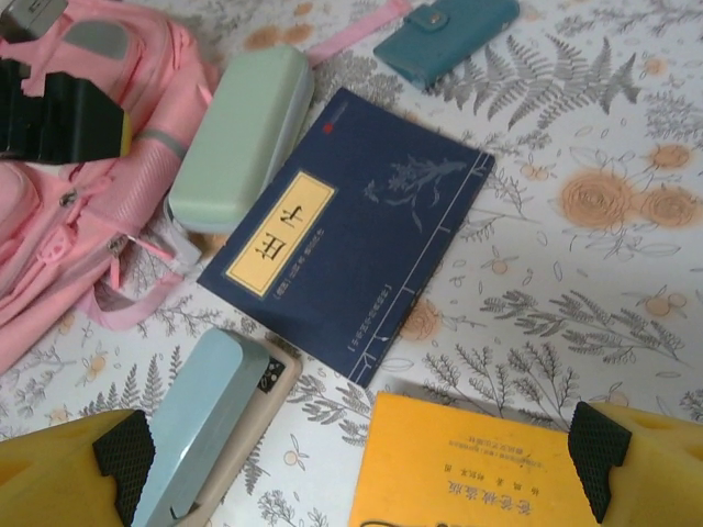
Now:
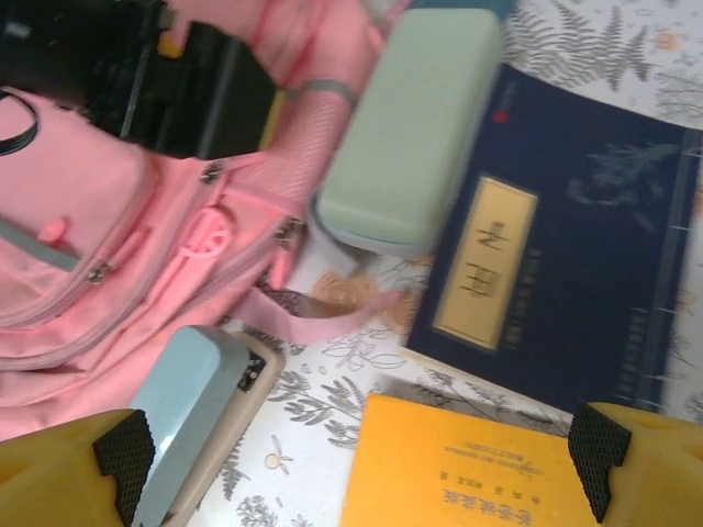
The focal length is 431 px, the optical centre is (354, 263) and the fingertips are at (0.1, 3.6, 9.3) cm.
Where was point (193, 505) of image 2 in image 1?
[218, 499]
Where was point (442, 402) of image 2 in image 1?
[448, 401]
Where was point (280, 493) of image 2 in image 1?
[297, 488]
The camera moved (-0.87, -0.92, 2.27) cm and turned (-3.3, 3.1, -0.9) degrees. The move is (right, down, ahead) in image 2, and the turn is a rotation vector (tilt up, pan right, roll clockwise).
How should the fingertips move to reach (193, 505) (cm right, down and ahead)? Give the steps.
Same point in image 1: (218, 499)
Lens distortion: small
Without the rotation = (218, 499) rotated by (3.3, -3.1, 0.9) degrees = (193, 469)
Parallax in y = 469 − 505 = -36 px
Pixels from centre = 469 − 263 = 206 px
Depth = (focal length × move down − pixels from centre × move ahead) ÷ parallax = (431 × (-0.92) − 206 × 2.27) ÷ (-36) = (-396.52 − 467.62) ÷ (-36) = -864.14 ÷ (-36) = 24.0 cm
Right of the camera ≈ -9.1 cm
Down from the camera ≈ 13.7 cm
Offset = (right, down, depth) − fingertips = (-9.1, 13.7, 24.0) − (0.1, 3.6, 9.3) = (-9.2, 10.1, 14.7) cm
Between the fingers? no
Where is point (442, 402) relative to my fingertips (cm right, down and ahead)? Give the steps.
Same point in image 1: (448, 401)
Lens distortion: small
Without the rotation = (448, 401) rotated by (3.3, -3.1, 0.9) degrees = (421, 374)
Parallax in y = 374 − 402 = -28 px
Pixels from centre = 374 − 263 = 111 px
Depth = (focal length × move down − pixels from centre × move ahead) ÷ parallax = (431 × (-0.92) − 111 × 2.27) ÷ (-28) = (-396.52 − 251.97) ÷ (-28) = -648.49 ÷ (-28) = 23.2 cm
Right of the camera = (x − centre x) × depth ÷ focal length = (442 − 354) × 23.2 ÷ 431 = 4.7 cm
Down from the camera = (y − centre y) × depth ÷ focal length = (402 − 263) × 23.2 ÷ 431 = 7.5 cm
Offset = (right, down, depth) − fingertips = (4.7, 7.5, 23.2) − (0.1, 3.6, 9.3) = (4.6, 3.9, 13.9) cm
Between the fingers? no
